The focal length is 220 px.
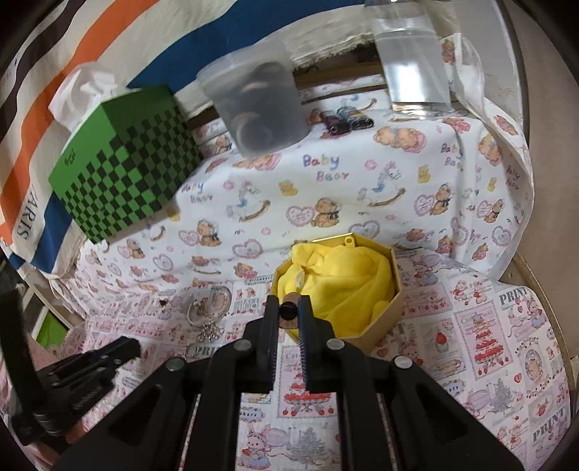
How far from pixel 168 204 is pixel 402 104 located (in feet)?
0.927

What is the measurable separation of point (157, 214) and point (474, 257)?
0.427m

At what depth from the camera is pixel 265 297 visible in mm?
255

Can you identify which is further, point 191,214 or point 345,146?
point 191,214

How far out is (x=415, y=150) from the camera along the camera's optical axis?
157 mm

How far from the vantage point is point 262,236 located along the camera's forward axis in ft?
0.788

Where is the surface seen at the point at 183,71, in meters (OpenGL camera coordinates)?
(-0.133, 0.220, -0.195)

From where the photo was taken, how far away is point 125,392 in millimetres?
185

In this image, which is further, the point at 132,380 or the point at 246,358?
the point at 132,380

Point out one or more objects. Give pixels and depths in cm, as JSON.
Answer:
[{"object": "dark stud", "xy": [287, 310], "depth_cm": 11.7}]

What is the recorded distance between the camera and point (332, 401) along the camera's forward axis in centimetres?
14.4

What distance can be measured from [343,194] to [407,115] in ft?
0.364

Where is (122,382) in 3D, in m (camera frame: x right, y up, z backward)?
(-0.232, -0.193, -0.199)

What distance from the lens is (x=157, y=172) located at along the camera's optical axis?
19.4cm

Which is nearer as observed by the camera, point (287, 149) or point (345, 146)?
point (345, 146)

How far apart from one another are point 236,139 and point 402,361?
21.9cm

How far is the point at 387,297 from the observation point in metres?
0.172

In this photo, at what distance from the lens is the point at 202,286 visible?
30.7cm
